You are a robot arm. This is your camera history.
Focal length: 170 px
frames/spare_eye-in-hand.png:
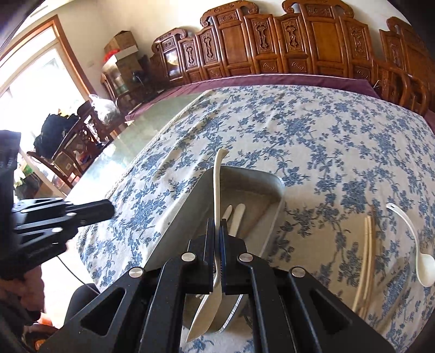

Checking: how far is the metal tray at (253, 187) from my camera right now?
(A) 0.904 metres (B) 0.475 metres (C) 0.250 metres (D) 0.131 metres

C

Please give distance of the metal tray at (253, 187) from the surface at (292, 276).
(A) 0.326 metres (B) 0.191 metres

B

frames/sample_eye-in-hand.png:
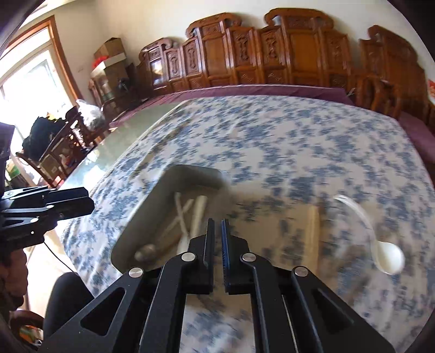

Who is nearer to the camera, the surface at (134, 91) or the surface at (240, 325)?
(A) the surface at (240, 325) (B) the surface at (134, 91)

A

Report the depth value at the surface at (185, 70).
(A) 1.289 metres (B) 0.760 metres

A

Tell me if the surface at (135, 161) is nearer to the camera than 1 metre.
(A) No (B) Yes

B

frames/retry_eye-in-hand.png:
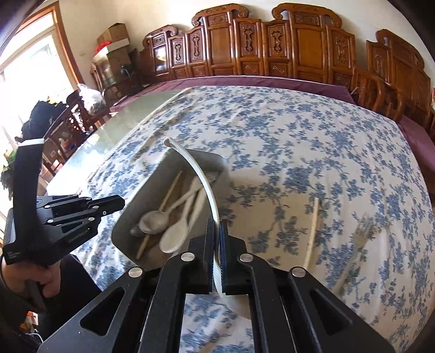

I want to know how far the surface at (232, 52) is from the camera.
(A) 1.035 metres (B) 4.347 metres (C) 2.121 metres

A

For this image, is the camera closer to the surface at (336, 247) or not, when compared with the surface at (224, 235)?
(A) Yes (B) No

B

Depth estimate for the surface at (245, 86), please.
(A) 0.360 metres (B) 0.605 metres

B

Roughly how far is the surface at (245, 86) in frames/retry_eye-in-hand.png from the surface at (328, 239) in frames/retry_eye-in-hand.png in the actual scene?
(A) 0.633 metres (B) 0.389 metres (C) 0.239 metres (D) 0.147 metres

A

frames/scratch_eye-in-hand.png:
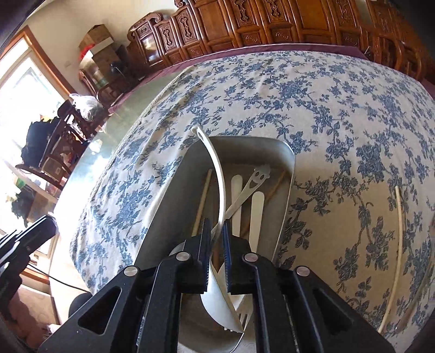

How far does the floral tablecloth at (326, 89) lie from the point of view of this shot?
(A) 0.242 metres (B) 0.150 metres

A

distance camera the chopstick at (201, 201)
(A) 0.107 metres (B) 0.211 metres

B

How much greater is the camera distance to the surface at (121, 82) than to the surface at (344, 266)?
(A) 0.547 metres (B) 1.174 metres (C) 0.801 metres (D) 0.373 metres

B

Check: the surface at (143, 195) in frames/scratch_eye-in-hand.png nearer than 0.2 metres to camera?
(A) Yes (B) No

B

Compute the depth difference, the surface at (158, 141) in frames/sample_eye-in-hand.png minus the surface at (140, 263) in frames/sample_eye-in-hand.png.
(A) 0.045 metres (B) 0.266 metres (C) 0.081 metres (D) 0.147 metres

B

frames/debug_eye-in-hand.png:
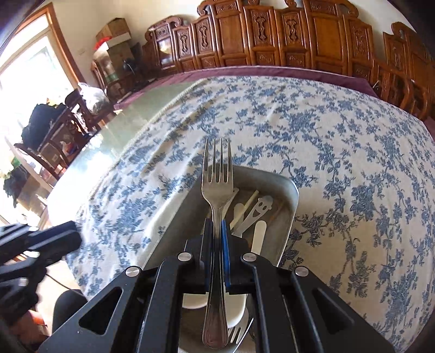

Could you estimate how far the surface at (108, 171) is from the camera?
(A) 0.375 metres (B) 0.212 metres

A

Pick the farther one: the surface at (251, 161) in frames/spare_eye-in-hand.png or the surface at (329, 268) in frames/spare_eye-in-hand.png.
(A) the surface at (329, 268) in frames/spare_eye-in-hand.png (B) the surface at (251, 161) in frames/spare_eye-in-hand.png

B

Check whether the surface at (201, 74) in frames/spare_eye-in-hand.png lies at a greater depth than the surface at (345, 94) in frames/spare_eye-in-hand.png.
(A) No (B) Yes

B

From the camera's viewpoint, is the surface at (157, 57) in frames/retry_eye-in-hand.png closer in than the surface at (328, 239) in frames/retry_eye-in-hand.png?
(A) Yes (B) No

B

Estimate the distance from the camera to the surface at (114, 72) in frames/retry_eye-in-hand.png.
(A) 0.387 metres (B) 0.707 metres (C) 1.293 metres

C

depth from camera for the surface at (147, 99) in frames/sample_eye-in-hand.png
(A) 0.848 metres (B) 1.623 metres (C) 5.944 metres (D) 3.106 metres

B

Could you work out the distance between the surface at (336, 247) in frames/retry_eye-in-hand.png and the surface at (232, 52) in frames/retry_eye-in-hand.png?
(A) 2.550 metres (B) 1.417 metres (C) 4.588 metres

B

